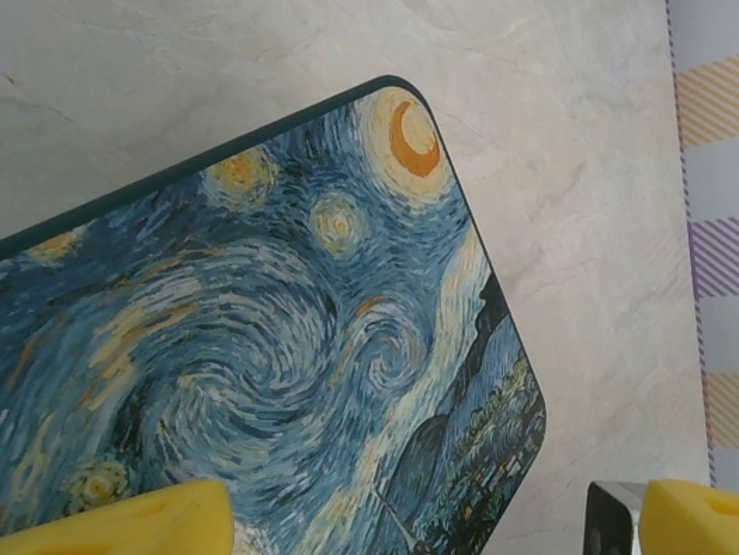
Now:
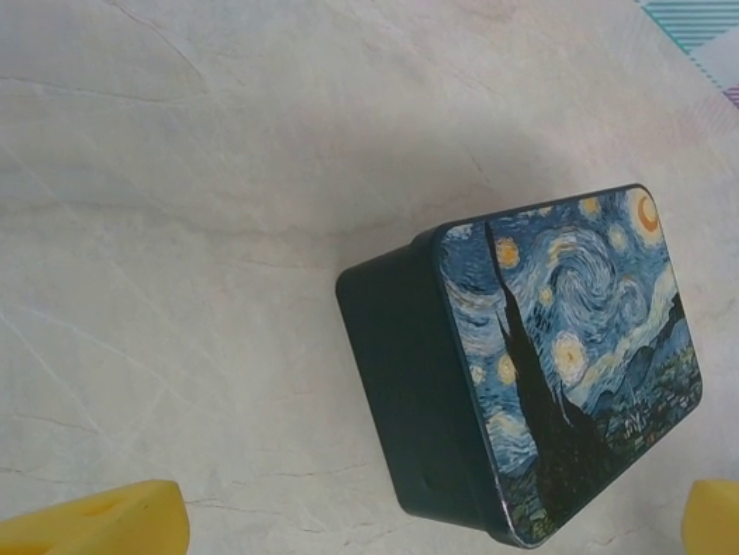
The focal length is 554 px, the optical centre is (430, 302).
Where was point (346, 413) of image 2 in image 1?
out of view
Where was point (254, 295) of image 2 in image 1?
out of view
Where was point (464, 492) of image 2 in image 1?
out of view
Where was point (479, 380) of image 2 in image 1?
out of view
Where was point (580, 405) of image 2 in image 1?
out of view
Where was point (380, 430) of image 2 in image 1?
out of view
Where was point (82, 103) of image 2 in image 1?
out of view
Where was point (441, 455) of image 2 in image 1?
out of view
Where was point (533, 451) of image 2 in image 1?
out of view
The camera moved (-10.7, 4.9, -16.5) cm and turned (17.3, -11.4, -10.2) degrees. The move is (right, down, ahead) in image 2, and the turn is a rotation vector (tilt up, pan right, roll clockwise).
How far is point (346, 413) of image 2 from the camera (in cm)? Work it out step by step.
Match in image 1: out of view, so can't triangulate
Depth by eye ≈ 25.1 cm
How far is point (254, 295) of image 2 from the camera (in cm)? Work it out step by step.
Match in image 1: out of view, so can't triangulate
Depth by eye ≈ 23.3 cm
